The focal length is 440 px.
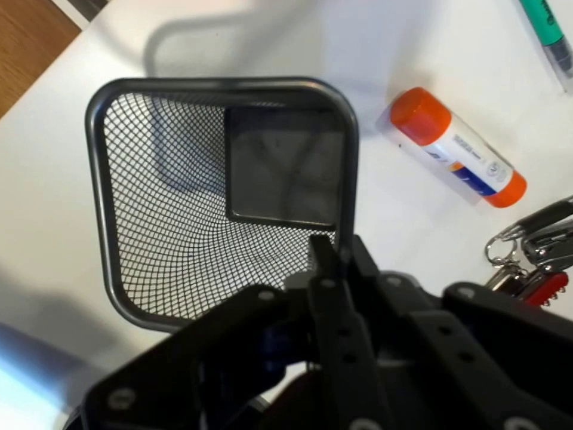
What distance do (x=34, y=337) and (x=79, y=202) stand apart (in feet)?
0.391

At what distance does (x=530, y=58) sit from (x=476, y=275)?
16.1 cm

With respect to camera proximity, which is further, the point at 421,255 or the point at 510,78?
the point at 421,255

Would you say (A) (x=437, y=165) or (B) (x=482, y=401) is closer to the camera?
(B) (x=482, y=401)

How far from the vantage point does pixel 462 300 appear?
0.121 m

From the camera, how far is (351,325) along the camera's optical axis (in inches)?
4.03

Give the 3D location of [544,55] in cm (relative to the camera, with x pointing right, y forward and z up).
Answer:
(16.2, 29.0, 10.1)

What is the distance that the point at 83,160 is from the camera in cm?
26.6

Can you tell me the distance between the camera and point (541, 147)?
1.043ft

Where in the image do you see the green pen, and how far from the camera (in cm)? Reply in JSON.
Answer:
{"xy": [542, 27], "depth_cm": 27.2}

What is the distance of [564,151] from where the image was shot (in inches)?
12.72

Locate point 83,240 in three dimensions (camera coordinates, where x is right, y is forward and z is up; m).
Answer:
(-0.138, 0.288, -0.018)

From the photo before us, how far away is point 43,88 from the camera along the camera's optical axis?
0.802ft

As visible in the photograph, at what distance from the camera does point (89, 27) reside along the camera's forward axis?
0.236 meters

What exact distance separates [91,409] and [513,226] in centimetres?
33.4

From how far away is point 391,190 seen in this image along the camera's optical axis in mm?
309

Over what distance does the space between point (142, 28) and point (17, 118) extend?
9.2cm

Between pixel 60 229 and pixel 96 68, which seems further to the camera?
pixel 60 229

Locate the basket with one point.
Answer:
(170, 197)
